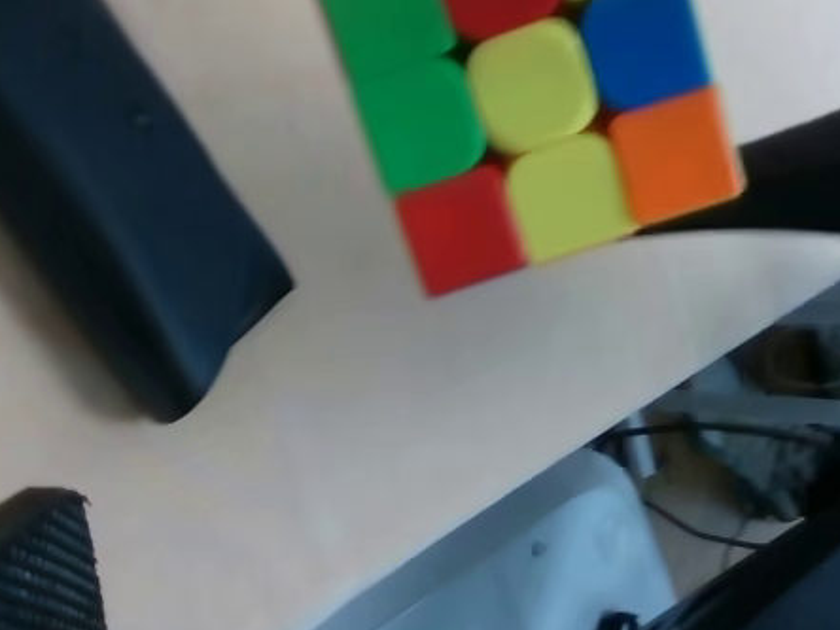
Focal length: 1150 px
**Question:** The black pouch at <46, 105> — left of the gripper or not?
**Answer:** yes

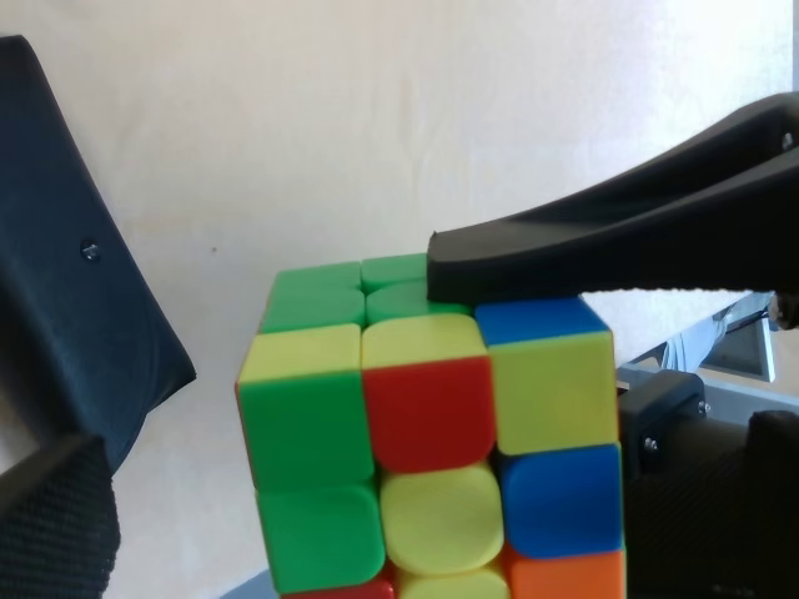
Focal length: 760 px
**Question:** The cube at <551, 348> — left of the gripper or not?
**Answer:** no

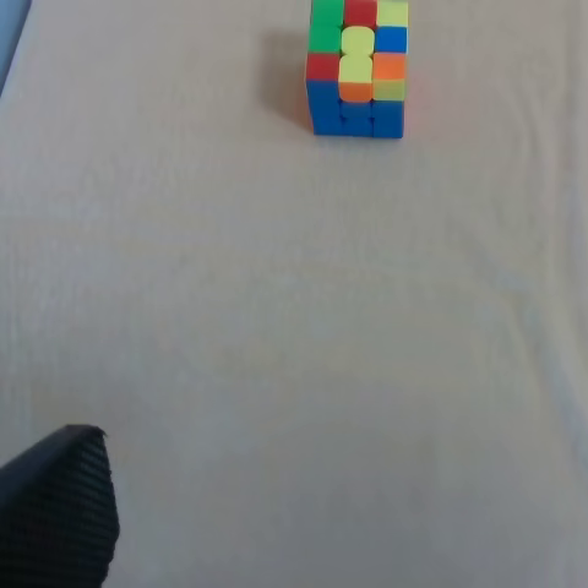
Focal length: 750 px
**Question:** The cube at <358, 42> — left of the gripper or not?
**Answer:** yes

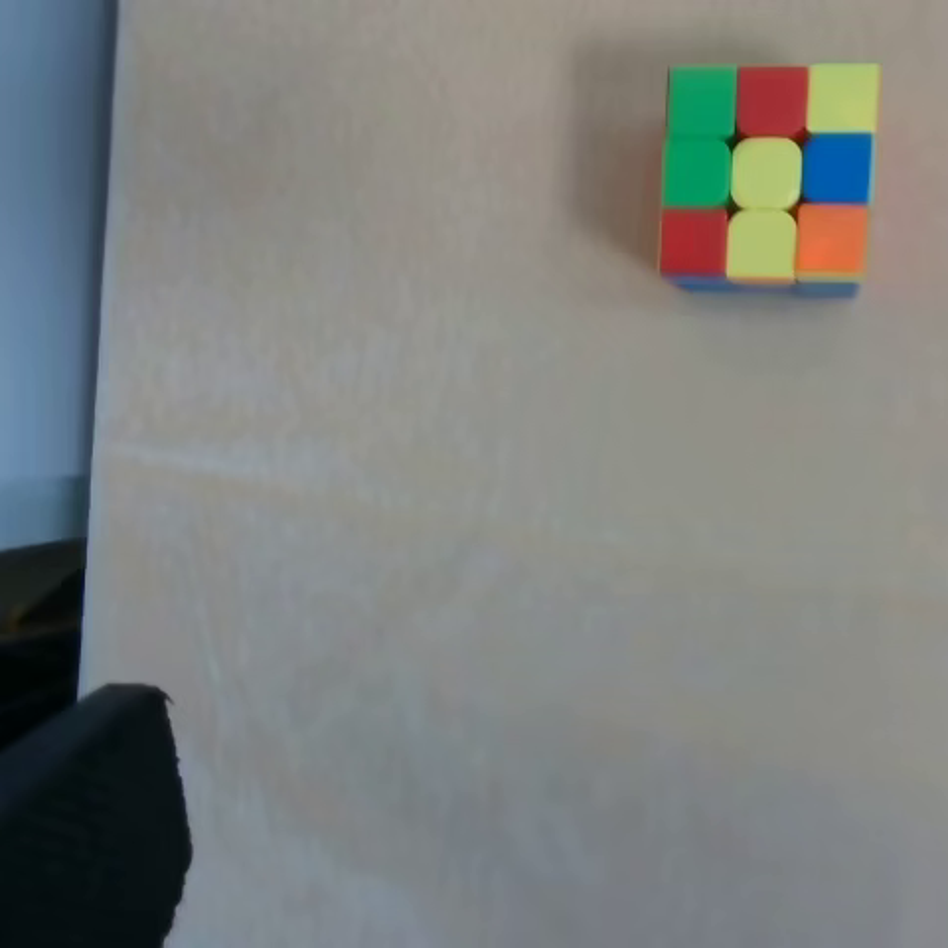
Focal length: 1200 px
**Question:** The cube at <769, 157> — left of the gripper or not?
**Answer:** no

